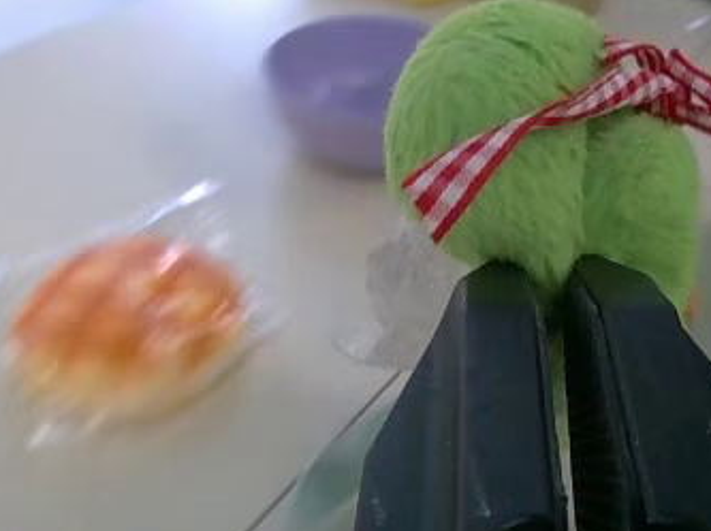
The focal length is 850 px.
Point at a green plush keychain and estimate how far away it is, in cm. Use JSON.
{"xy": [541, 154], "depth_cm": 9.8}
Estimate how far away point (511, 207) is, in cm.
9.6
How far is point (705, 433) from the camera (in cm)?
6.6
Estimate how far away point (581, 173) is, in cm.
10.2
